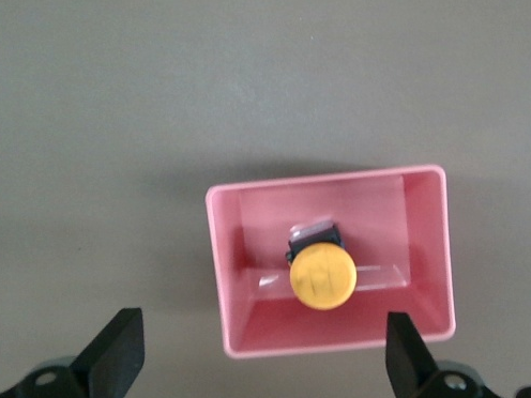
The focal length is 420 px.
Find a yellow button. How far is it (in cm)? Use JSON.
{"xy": [322, 270], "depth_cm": 23.8}
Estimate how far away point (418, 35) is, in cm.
30.9
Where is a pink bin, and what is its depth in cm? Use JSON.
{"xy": [390, 212], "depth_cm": 31.7}
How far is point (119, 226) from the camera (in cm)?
32.2
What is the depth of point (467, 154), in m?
0.32
